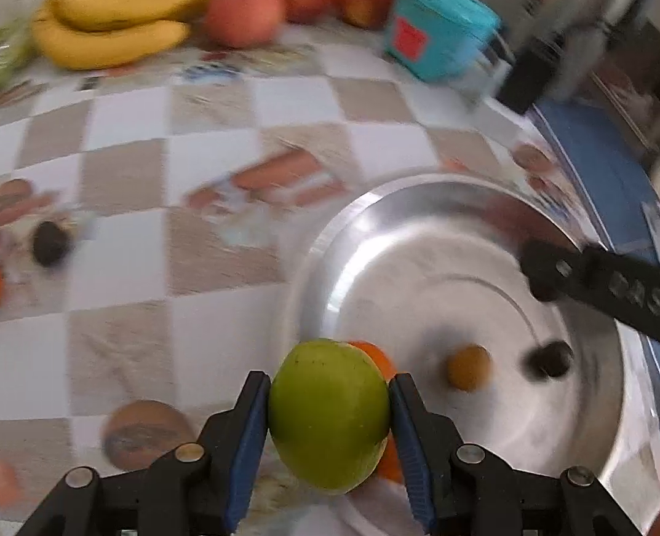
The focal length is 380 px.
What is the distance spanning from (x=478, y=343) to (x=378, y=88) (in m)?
0.232

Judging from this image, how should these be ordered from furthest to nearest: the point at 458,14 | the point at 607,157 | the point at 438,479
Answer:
1. the point at 607,157
2. the point at 458,14
3. the point at 438,479

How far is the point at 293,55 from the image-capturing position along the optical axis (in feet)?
1.023

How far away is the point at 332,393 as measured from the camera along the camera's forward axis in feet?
0.328

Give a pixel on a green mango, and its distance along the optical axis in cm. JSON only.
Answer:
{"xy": [327, 425], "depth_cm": 9.8}

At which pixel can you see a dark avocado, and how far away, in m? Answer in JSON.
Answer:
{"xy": [50, 242], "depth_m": 0.181}

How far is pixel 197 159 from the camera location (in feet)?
0.793

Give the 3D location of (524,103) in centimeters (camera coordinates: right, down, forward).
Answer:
(17.2, -14.7, 28.1)

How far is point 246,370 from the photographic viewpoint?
0.624 feet

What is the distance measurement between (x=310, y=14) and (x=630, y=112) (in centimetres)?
51.6

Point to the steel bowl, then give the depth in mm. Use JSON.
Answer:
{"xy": [442, 212], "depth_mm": 244}

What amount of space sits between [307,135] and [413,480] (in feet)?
0.798

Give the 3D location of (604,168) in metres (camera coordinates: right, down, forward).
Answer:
(0.321, -0.120, 0.347)

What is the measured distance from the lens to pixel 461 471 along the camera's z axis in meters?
0.068

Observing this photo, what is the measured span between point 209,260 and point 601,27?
1.213ft

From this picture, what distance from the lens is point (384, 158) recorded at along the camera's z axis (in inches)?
10.65

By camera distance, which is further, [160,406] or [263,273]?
[263,273]

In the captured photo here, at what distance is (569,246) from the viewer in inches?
9.25

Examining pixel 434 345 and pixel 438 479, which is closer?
pixel 438 479

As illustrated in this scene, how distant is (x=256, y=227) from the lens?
22.8 cm

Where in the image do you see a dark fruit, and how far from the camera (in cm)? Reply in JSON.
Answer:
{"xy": [548, 361], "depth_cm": 20.8}
